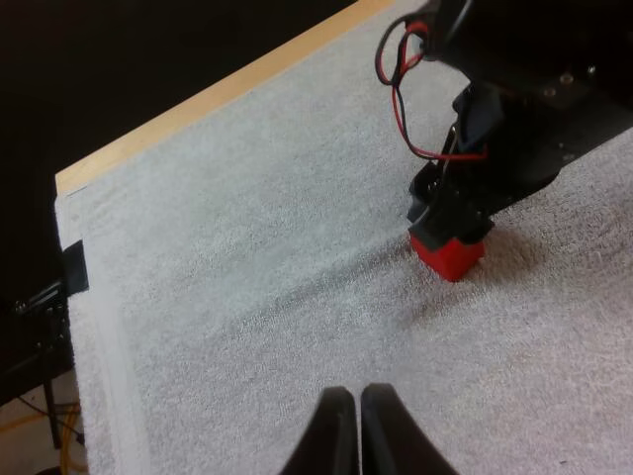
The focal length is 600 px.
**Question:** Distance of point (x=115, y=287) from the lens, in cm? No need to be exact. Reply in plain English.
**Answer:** The distance from the camera to point (x=115, y=287) is 60cm.

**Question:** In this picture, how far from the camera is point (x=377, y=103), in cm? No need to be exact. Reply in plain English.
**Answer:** Looking through the camera, point (x=377, y=103) is about 61cm away.

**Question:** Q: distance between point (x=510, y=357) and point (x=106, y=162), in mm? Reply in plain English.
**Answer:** Point (x=510, y=357) and point (x=106, y=162) are 525mm apart.

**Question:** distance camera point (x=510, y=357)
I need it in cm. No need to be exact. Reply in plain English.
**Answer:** The camera sees point (x=510, y=357) at a depth of 43cm.

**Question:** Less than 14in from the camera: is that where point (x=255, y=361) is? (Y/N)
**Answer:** N

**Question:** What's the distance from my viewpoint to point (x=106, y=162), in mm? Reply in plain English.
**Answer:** Seen from the camera, point (x=106, y=162) lies at a depth of 724mm.

